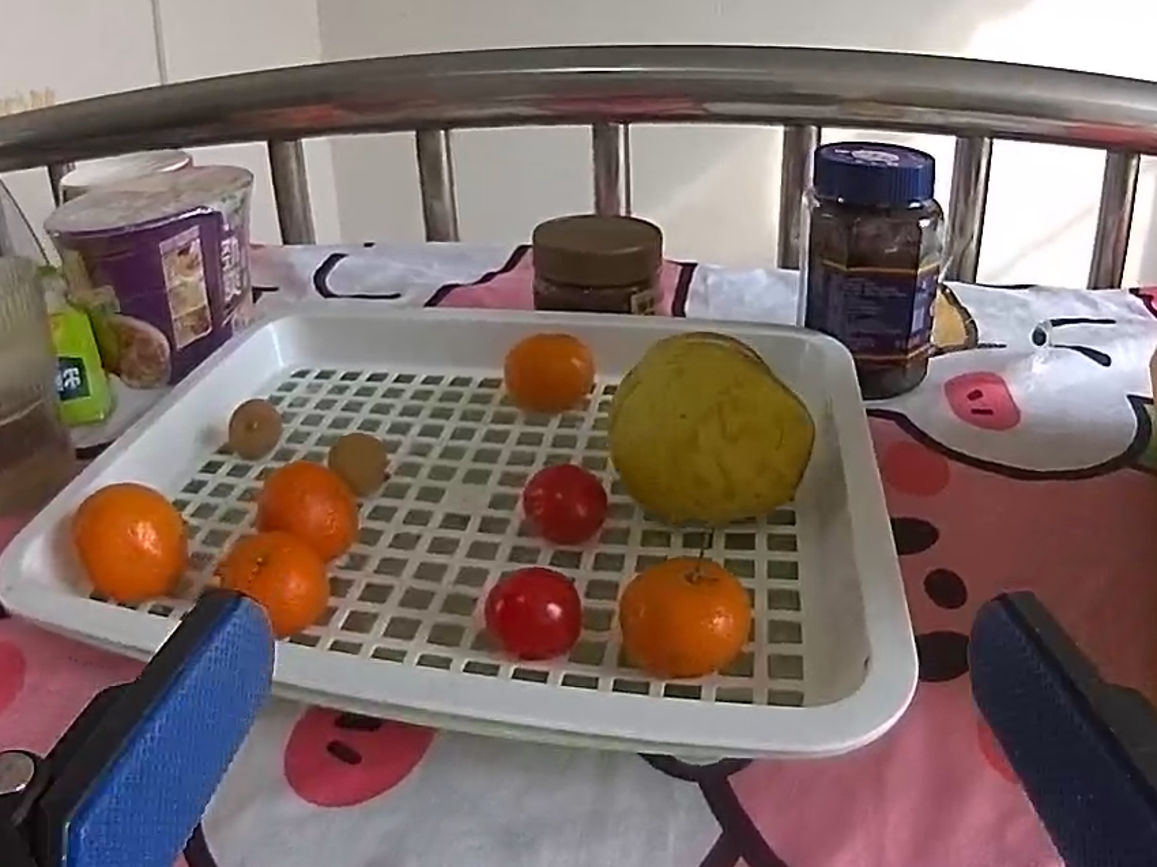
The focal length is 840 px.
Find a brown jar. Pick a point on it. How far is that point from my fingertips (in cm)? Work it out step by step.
Where the fingertips would meet: pixel (622, 586), depth ~ 12.9 cm
Brown jar: pixel (587, 264), depth ~ 42.2 cm
Forward = object depth - fingertip depth = 42.2 - 12.9 = 29.3 cm
Right of the fingertips ~ -1.5 cm
Down from the fingertips ~ -8.2 cm
Total distance = sqrt(forward**2 + right**2 + down**2) = sqrt(29.3**2 + (-1.5)**2 + (-8.2)**2) = 30.5 cm
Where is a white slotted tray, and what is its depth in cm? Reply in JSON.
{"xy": [821, 677], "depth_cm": 23.6}
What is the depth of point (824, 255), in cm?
39.4
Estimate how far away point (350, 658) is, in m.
0.214
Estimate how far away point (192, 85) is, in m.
0.635
